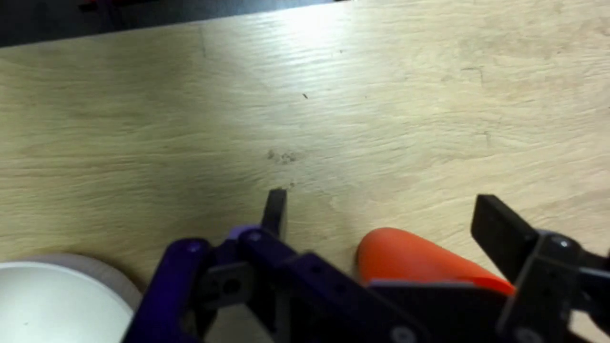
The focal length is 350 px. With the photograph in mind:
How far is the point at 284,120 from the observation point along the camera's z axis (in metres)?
0.29

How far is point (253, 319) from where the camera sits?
0.32 meters

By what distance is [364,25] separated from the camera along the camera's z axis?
29.4 centimetres

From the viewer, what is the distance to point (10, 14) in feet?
1.17

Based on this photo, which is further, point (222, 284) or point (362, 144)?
point (362, 144)

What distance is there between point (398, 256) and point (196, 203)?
16.8cm

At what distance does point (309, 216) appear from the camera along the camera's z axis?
0.31m

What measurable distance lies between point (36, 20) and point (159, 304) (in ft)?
1.33

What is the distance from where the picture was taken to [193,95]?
281 mm

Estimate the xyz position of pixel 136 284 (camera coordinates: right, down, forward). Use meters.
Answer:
(-0.145, 0.094, 0.295)

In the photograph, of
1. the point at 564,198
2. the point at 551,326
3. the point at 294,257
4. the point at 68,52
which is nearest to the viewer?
the point at 551,326

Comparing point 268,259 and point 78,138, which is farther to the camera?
point 78,138

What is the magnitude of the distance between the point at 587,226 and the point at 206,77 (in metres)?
0.40

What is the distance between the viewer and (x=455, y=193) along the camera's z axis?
32.8 cm

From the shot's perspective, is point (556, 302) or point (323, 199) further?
point (323, 199)

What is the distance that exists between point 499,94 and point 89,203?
0.37m

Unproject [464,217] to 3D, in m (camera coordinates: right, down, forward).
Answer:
(0.149, 0.043, 0.333)

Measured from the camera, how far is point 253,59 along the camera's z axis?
0.932 ft

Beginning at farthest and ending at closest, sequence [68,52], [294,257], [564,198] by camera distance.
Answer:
[564,198] > [68,52] > [294,257]

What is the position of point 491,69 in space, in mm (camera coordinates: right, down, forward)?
(166, -93, 316)

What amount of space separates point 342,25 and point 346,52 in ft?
0.07

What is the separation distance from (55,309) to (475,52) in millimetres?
417

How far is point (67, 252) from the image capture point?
28.3 centimetres
